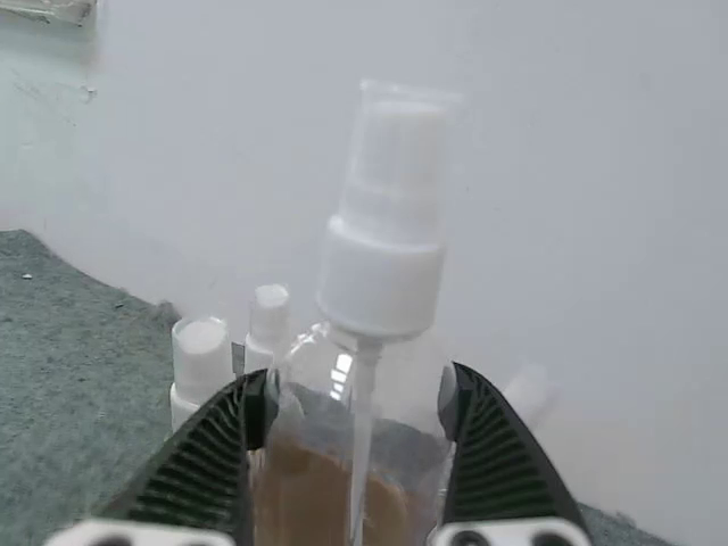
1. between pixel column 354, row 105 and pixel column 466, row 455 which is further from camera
Pixel column 354, row 105
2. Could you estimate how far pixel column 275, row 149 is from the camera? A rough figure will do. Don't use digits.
Forty-three centimetres
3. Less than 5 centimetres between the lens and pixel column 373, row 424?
No
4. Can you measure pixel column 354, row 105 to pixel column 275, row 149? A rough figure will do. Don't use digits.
Eight centimetres
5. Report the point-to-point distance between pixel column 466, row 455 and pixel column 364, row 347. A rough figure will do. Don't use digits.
Three centimetres
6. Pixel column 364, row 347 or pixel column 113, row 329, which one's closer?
Pixel column 364, row 347
